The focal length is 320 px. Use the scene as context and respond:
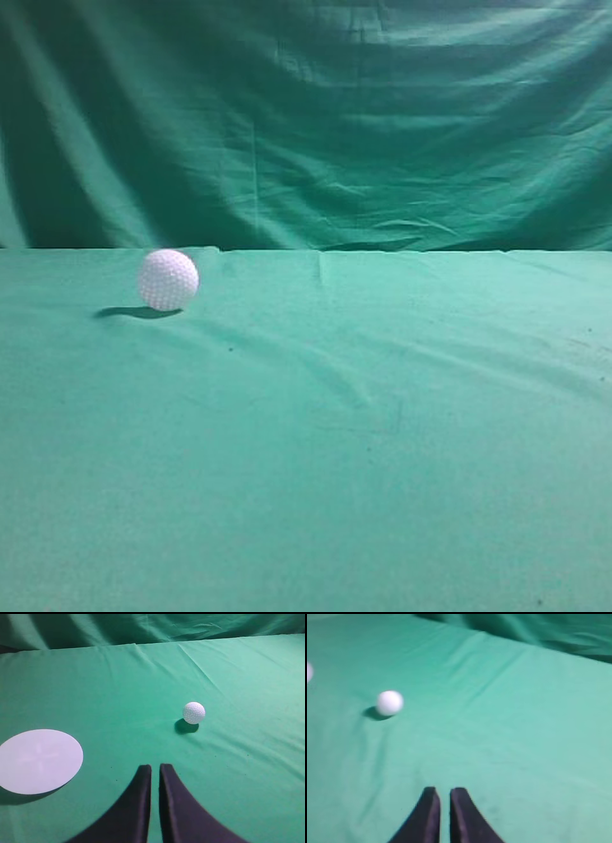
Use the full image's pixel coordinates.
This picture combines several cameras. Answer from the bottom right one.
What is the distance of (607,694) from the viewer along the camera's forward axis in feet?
1.88

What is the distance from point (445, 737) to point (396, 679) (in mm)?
197

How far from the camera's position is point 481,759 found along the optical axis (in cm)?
44.5

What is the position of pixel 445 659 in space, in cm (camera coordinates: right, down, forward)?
(-3.1, -14.7, 67.0)

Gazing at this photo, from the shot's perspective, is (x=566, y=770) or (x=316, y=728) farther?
(x=316, y=728)

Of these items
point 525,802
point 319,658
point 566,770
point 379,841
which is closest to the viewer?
point 379,841

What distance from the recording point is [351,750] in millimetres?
453

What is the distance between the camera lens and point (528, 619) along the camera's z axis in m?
0.73

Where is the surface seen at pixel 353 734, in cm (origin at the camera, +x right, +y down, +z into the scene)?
(-16.3, 0.9, 48.1)

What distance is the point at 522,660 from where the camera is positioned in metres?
0.67

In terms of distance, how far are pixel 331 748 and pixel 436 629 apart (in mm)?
455

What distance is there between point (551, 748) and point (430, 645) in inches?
15.43

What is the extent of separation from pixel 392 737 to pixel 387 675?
19.1 centimetres

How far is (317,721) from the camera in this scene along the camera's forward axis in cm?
50.5

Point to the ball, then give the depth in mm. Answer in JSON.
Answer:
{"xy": [389, 703], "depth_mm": 494}

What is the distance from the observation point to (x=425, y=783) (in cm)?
40.9

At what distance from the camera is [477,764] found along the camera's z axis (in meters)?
0.44

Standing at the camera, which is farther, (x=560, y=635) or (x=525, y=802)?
(x=560, y=635)
